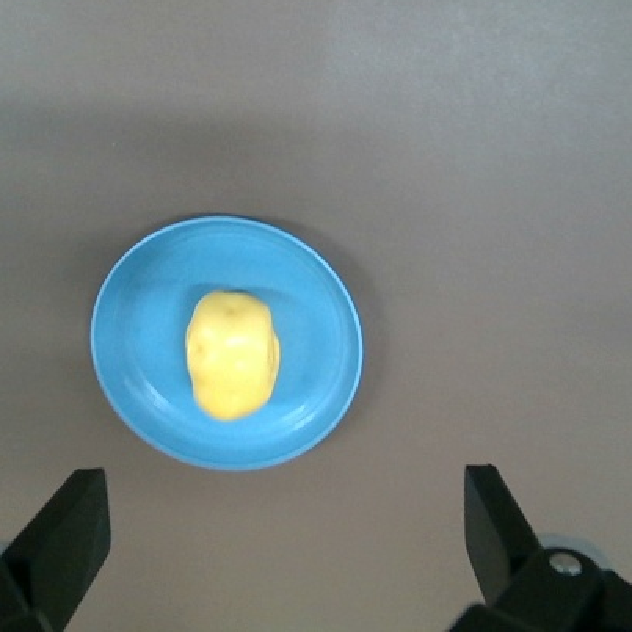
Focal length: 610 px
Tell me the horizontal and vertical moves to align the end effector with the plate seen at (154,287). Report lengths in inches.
left: 4 inches, then up: 0 inches

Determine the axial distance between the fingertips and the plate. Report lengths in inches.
11 inches

